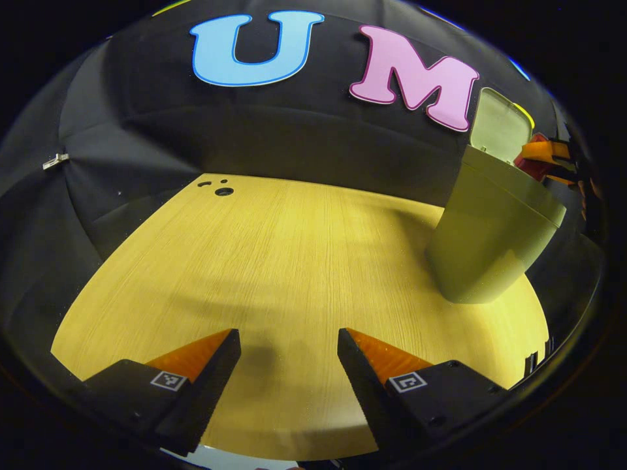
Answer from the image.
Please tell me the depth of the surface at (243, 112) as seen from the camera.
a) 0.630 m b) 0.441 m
b
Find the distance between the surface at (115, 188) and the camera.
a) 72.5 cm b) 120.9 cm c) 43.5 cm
c
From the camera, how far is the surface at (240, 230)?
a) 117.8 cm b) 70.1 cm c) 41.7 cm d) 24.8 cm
c
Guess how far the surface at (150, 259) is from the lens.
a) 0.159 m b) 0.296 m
b
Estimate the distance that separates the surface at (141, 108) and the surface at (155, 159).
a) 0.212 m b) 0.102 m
a
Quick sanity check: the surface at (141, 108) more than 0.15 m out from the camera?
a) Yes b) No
a
